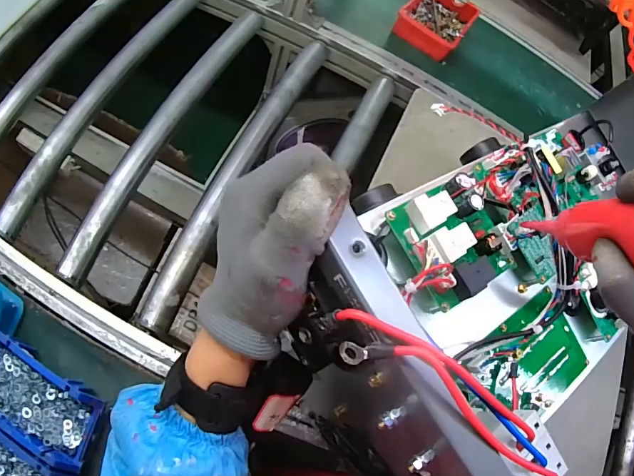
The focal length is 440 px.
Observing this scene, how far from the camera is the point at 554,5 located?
1.030 meters

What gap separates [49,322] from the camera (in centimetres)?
49.2

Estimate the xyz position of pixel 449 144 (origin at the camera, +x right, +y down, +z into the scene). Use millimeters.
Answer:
(229, -167, 734)

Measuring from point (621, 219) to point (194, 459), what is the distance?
0.291m

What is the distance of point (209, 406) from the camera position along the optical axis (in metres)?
0.254

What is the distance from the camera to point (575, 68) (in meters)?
0.989

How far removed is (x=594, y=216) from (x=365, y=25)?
2.553 ft

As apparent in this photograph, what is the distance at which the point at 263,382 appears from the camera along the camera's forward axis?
0.286 meters

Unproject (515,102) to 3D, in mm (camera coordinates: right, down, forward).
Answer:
(418, -299, 847)

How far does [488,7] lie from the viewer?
0.979 metres

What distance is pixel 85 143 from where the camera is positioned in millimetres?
833

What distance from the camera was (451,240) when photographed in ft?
1.071

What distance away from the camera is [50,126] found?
0.859 m

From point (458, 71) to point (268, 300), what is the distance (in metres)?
0.795

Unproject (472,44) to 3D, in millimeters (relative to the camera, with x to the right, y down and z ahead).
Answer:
(340, -454, 899)
